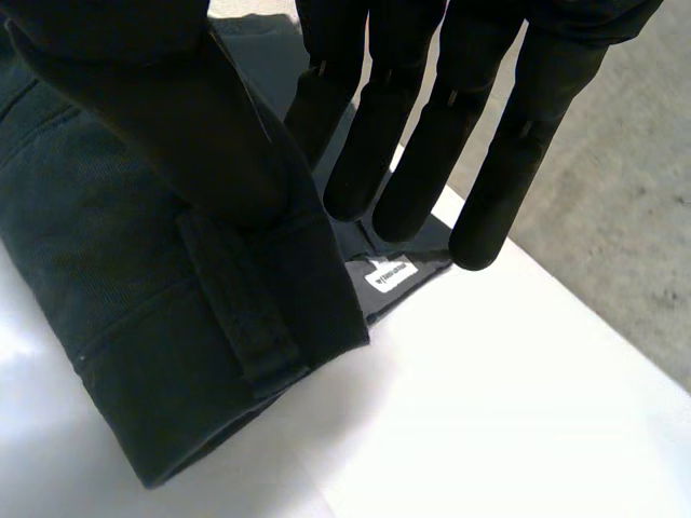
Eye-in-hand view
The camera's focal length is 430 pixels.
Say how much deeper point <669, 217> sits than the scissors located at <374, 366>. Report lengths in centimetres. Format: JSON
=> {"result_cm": null}
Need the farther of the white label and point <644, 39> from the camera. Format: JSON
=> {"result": "point <644, 39>"}
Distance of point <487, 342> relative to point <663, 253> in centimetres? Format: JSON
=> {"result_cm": 37.3}
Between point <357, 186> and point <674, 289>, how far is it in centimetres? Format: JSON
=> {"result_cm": 56.0}
